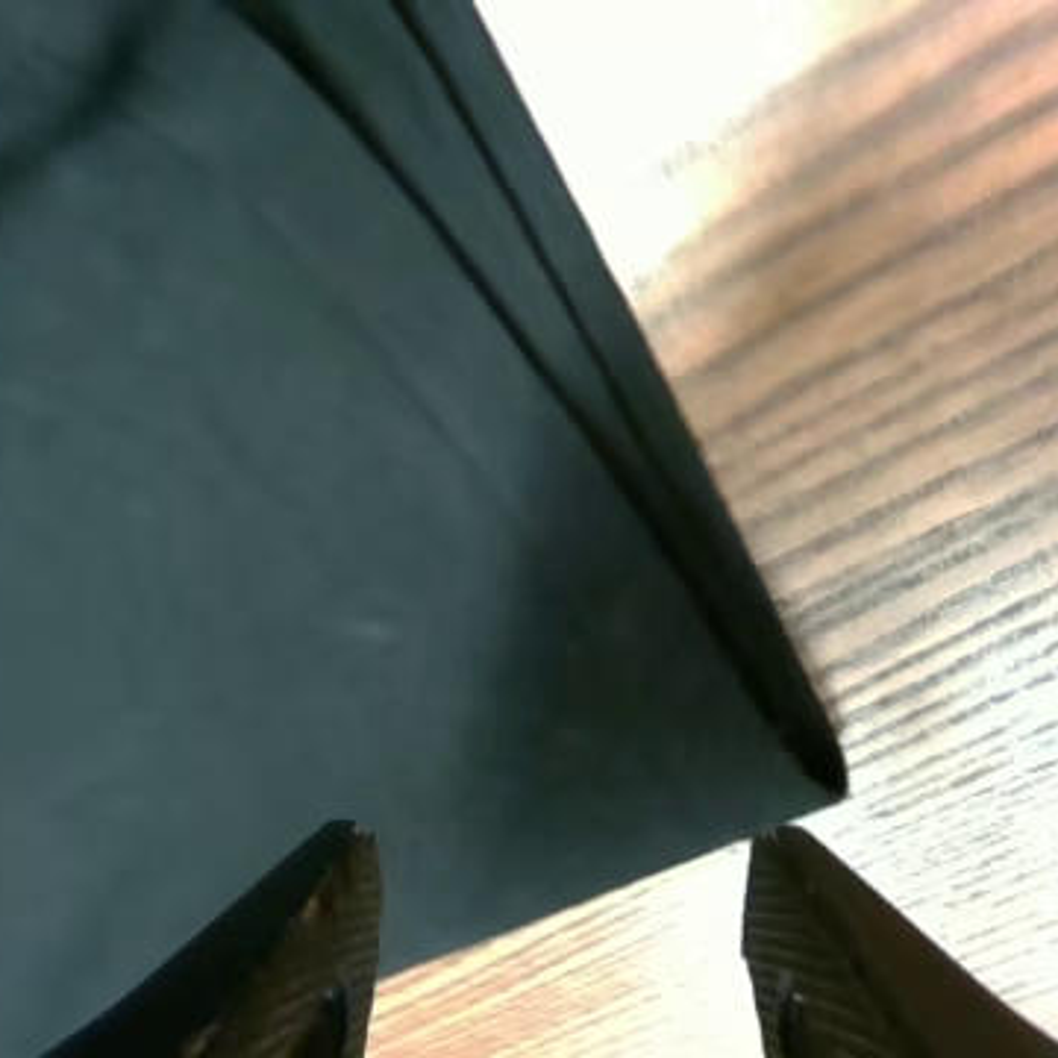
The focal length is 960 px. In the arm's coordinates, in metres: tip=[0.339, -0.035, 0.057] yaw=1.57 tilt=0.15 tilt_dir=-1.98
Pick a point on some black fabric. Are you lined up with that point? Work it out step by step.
Black fabric: at (177, 527)
Spot straight below the gripper: (614, 598)
Offset right in the image ≈ -0.075 m
Offset up in the image ≈ 0.007 m
Image right, in the arm's axes = (cos(yaw), sin(yaw)) = (cos(1.57), sin(1.57)) = (0.001, 1.000)
Image up, in the arm's axes = (-sin(yaw), cos(yaw)) = (-1.000, 0.001)
Move = offset right · image right + offset up · image up = -0.075 · (0.001, 1.000) + 0.007 · (-1.000, 0.001) = (-0.007, -0.075) m
Goal = tip + move = (0.339, -0.035) + (-0.007, -0.075) = (0.332, -0.110) m
Length of the move = √((-0.007)² + (-0.075)²) = 0.075 m
Lined up (within 0.02 m)? 0.075 ≥ 0.02, so no
